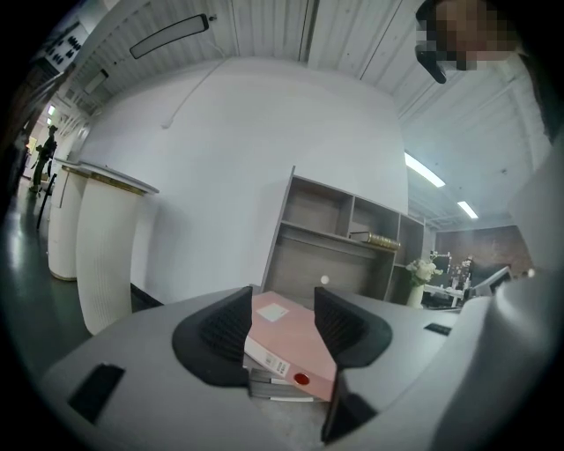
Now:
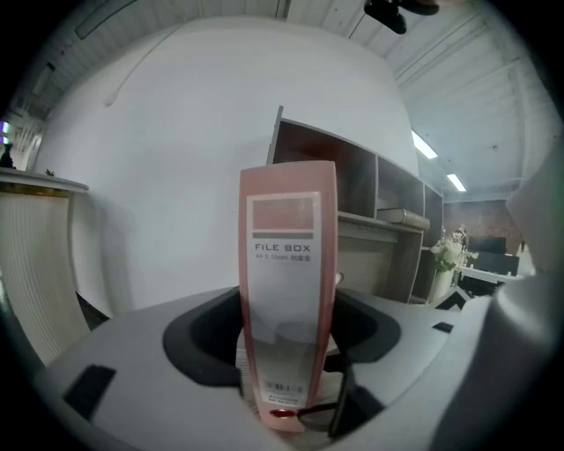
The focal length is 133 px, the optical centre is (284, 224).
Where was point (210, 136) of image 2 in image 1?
[249, 176]
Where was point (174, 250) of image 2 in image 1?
[218, 245]
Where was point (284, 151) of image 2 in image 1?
[295, 190]
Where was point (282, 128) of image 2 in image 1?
[293, 181]
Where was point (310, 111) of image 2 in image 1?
[316, 161]
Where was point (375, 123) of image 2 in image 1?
[368, 166]
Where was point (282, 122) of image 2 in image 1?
[293, 178]
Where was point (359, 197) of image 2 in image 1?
[343, 223]
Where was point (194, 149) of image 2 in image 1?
[239, 183]
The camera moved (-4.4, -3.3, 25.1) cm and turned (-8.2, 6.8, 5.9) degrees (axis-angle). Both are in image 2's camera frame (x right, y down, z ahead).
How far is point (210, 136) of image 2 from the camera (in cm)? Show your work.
In image 1: (249, 176)
Lens distortion: too large to triangulate
Depth ≈ 38.0 cm
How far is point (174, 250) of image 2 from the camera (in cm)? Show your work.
In image 1: (218, 245)
Lens distortion: too large to triangulate
Depth ≈ 37.3 cm
